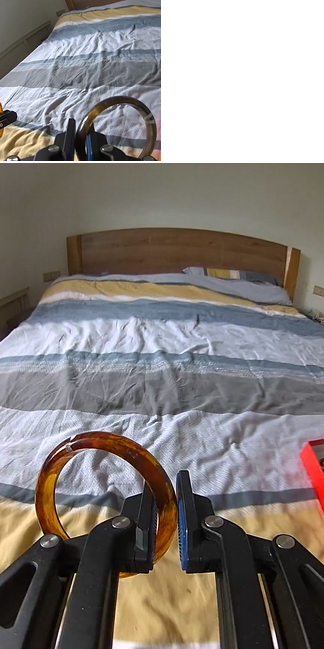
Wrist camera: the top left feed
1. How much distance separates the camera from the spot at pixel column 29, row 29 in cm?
174.0 cm or so.
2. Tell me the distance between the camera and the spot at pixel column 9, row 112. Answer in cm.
Maybe 19.0 cm.
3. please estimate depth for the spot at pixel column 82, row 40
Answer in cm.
Depth: 89.7 cm.
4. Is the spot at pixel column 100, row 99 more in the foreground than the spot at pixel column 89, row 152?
nope
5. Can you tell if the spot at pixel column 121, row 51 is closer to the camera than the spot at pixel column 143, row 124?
nope
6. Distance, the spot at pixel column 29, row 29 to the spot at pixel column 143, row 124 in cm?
They're about 189.7 cm apart.
